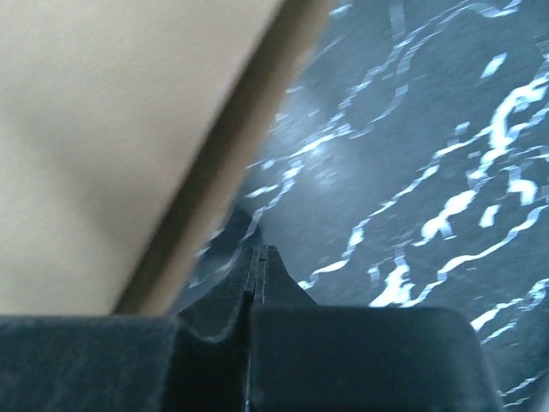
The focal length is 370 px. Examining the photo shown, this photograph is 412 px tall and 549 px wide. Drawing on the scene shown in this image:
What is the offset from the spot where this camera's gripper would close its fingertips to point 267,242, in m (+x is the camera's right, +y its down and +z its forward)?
(0.003, -0.003, 0.014)

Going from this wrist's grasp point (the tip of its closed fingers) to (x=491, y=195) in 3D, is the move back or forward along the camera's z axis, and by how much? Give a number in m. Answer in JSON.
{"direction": "forward", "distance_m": 0.026}

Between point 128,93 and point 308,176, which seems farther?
point 308,176

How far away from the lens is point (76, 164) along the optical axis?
0.434ft

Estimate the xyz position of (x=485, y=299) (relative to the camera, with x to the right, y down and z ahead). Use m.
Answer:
(0.113, 0.050, 0.195)

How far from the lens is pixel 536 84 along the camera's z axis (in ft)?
0.530

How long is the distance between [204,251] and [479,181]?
13.0 cm

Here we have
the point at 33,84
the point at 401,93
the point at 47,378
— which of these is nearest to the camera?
the point at 47,378

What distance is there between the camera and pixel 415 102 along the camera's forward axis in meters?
0.155

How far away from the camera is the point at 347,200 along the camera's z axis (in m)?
0.164

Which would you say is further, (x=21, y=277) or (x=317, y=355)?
(x=21, y=277)

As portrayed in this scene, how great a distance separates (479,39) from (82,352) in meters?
0.177

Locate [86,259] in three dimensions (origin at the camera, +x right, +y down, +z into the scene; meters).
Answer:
(-0.072, 0.021, 0.143)

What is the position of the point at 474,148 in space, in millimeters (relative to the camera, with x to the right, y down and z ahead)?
(91, -26, 166)

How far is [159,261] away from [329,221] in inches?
2.91

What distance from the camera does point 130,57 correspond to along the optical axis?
0.413ft

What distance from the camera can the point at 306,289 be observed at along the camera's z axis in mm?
174

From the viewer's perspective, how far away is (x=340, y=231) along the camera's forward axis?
16.8 centimetres

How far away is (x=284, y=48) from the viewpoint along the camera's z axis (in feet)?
0.454

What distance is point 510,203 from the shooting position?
17.9 centimetres

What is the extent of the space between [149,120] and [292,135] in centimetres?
5.5

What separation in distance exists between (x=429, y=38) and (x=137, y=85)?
11.4 centimetres

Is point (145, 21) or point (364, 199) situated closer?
point (145, 21)

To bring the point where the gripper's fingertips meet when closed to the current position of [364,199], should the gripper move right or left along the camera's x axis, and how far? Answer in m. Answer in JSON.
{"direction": "right", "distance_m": 0.046}

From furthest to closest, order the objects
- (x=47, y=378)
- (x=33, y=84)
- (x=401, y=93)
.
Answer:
(x=401, y=93) > (x=33, y=84) > (x=47, y=378)

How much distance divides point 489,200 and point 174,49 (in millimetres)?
154

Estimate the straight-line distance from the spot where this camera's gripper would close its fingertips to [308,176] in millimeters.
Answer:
38
